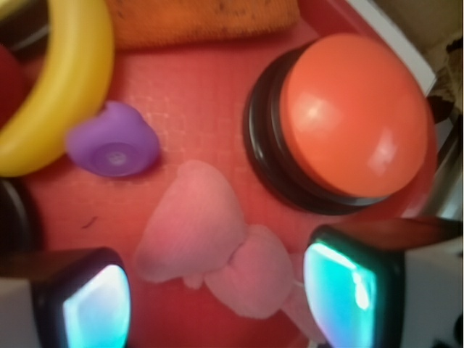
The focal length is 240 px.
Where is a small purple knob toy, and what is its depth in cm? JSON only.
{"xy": [114, 141], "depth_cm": 8.6}
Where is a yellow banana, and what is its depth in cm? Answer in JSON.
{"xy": [61, 80], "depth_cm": 8.6}
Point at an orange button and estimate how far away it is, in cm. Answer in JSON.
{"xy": [354, 116], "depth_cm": 9.3}
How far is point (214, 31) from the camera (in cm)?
11.0
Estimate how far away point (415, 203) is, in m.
0.116
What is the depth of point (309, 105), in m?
0.093
